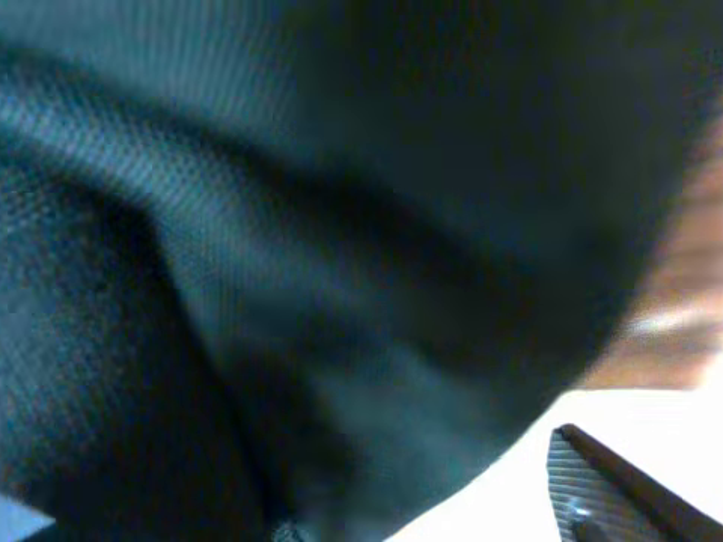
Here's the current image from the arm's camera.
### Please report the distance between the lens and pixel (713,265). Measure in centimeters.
8.6 cm

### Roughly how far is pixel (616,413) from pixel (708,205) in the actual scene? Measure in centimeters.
4.8 cm

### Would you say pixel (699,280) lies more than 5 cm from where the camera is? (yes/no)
yes

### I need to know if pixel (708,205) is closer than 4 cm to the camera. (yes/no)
no

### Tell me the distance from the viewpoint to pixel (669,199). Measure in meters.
0.085 m

